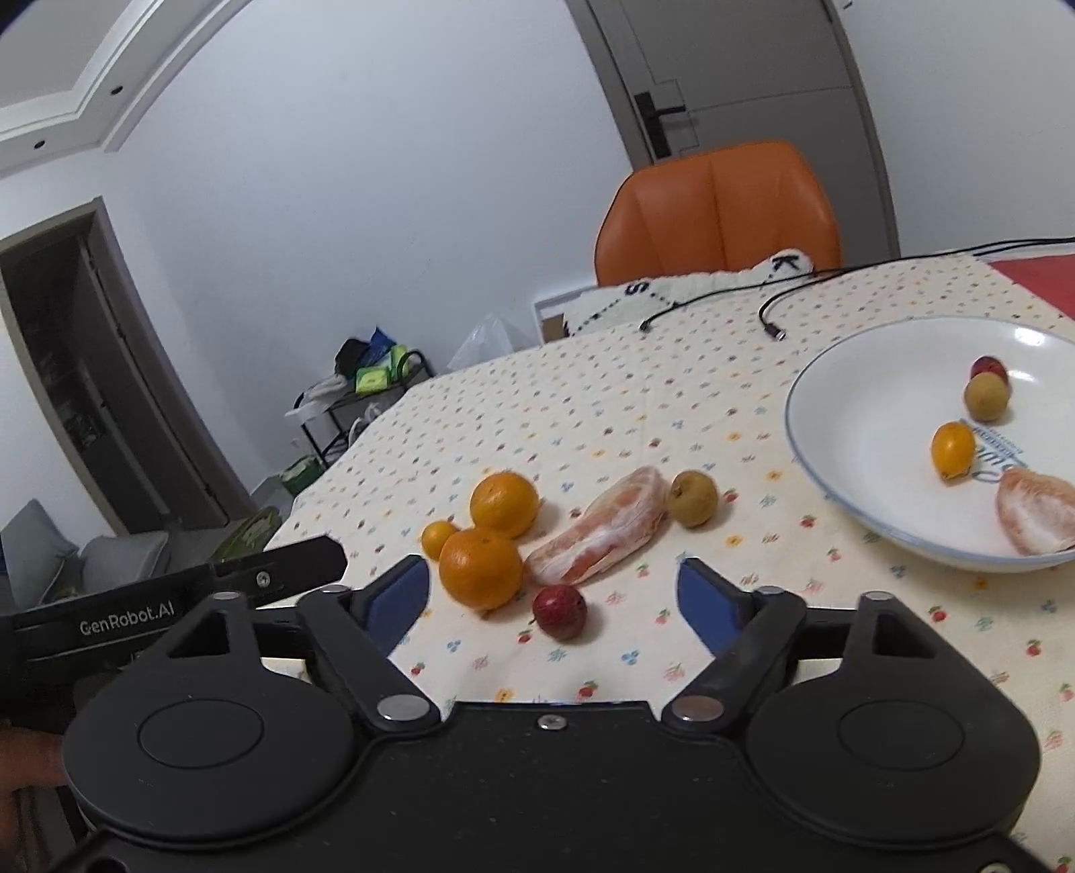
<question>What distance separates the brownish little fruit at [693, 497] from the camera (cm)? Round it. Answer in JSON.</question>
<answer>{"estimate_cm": 23}</answer>
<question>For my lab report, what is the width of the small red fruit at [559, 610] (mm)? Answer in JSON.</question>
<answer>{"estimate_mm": 23}</answer>
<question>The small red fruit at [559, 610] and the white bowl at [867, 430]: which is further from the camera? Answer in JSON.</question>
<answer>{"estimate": "white bowl"}</answer>
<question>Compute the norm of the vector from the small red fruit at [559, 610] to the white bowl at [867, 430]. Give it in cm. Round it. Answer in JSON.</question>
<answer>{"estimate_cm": 18}</answer>
